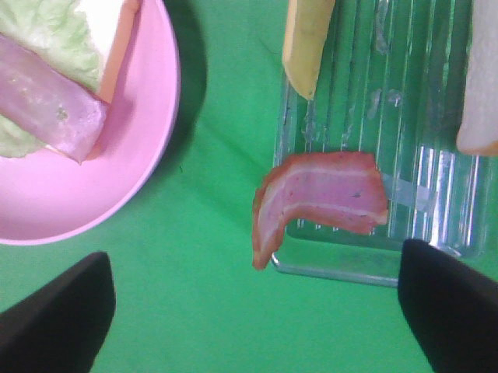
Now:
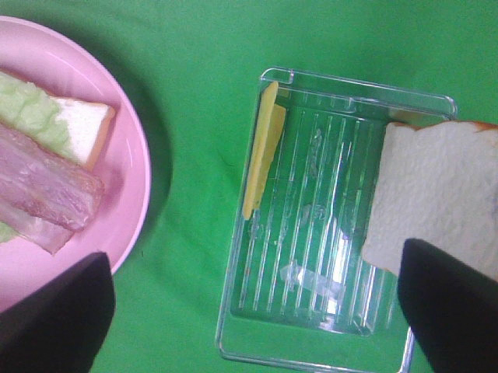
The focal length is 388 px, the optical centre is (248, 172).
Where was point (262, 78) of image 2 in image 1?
out of view
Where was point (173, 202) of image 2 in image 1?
[211, 104]
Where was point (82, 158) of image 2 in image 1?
[103, 52]
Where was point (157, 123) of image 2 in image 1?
[185, 12]
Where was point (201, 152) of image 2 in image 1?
[238, 41]
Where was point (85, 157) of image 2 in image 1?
[107, 51]
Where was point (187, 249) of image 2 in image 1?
[232, 160]
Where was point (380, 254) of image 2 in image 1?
[483, 127]
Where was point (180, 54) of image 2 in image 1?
out of view
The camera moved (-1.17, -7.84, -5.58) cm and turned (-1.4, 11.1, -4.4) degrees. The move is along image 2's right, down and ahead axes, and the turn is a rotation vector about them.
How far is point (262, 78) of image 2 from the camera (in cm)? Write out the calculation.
In image 1: out of view, so can't triangulate
Depth ≈ 25.8 cm
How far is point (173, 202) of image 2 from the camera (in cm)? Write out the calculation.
In image 1: (211, 104)
Lens distortion: small
Without the rotation = (211, 104) rotated by (1.4, -11.1, 4.4) degrees = (138, 86)
Parallax in y = 86 - 202 = -116 px
Pixels from centre = 86 - 172 = -86 px
Depth = (focal length * move down - pixels from centre * move ahead) / parallax = (388 * (-7.84) - (-86) * (-5.58)) / (-116) = (-3041.92 - 479.88) / (-116) = -3521.8 / (-116) = 30.4 cm
